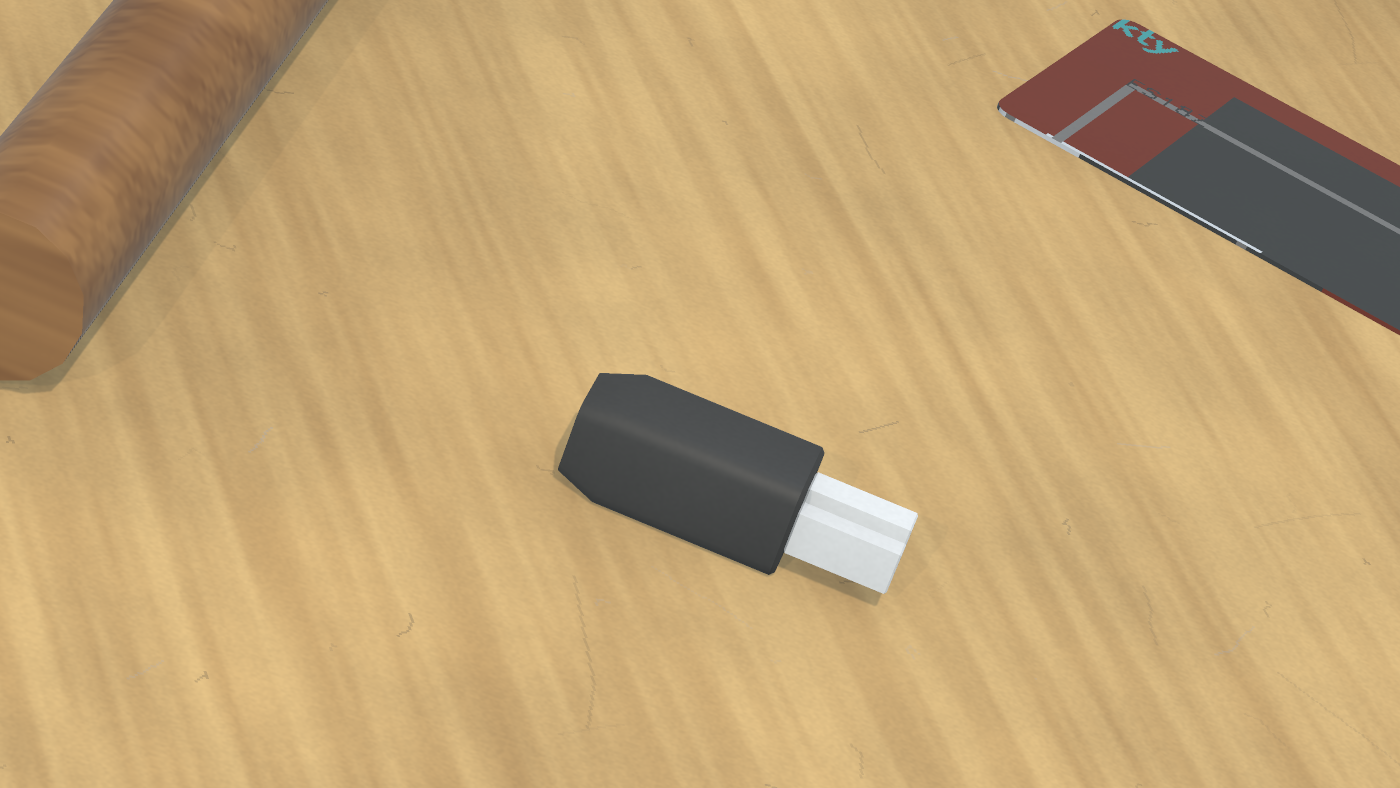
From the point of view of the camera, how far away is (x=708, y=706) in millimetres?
626

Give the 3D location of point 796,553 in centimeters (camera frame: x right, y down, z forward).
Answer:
(1.3, 2.2, 65.4)

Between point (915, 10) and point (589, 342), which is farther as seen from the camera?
point (915, 10)

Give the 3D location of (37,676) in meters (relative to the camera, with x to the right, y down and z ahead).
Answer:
(-0.080, 0.034, 0.587)

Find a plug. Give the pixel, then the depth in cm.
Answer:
[727, 482], 65.0 cm

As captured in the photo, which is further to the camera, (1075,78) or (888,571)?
(1075,78)

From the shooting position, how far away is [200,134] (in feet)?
2.190

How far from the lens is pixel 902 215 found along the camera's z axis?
75.4cm

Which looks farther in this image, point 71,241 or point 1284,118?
point 1284,118

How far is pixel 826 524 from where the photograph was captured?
65.1 cm

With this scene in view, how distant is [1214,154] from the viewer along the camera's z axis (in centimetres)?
80.3

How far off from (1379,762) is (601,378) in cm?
11.9

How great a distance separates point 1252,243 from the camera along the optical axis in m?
0.781

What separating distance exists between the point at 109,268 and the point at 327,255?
0.061 m

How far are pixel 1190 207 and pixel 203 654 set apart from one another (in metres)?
0.239

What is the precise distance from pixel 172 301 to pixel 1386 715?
17.8 cm

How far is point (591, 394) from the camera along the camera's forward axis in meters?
0.655

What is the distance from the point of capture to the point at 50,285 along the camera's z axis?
0.625 meters
